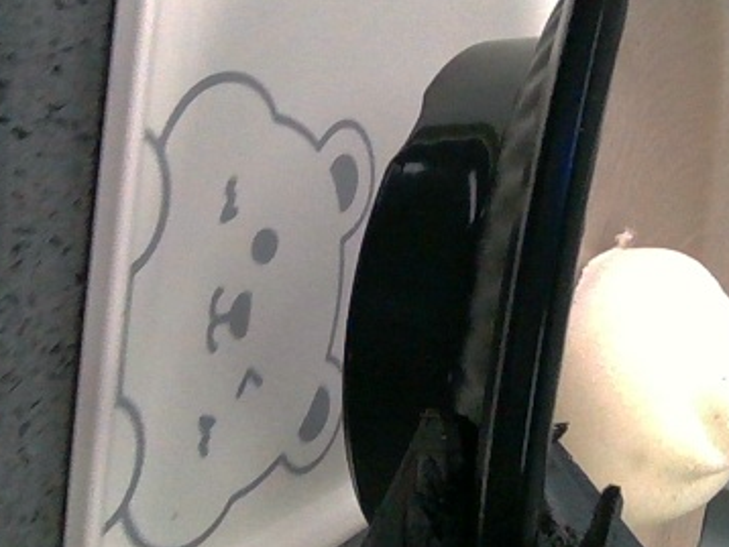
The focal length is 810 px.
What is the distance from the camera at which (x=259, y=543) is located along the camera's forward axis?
0.218 meters

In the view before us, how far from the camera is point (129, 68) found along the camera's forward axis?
0.143 meters

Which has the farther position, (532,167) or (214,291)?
(214,291)

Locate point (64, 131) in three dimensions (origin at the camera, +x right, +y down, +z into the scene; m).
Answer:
(-0.053, -0.025, 0.145)

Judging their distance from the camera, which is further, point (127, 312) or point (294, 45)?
point (294, 45)

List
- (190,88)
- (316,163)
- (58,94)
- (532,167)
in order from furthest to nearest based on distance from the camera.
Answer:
(316,163) > (190,88) > (58,94) > (532,167)

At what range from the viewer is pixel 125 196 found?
0.147 metres

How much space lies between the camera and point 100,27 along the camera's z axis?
0.147m

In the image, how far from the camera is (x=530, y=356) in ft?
0.232

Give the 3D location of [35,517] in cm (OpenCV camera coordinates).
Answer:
(-6.2, 4.6, 15.7)

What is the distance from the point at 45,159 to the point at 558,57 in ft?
0.342

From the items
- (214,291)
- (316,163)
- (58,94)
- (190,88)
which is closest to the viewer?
(58,94)

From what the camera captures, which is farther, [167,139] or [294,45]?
[294,45]

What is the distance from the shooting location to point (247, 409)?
8.16 inches

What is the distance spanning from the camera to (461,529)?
76 mm

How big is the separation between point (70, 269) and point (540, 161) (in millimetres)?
109

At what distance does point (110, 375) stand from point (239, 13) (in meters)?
0.080

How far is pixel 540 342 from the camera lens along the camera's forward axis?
0.071 metres

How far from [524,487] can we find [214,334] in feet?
0.414

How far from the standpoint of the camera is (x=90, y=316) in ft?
0.500

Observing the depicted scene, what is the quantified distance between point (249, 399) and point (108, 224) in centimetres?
7.3

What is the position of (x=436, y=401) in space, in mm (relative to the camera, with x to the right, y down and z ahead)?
(10, 18, 115)

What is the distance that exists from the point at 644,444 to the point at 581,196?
90mm
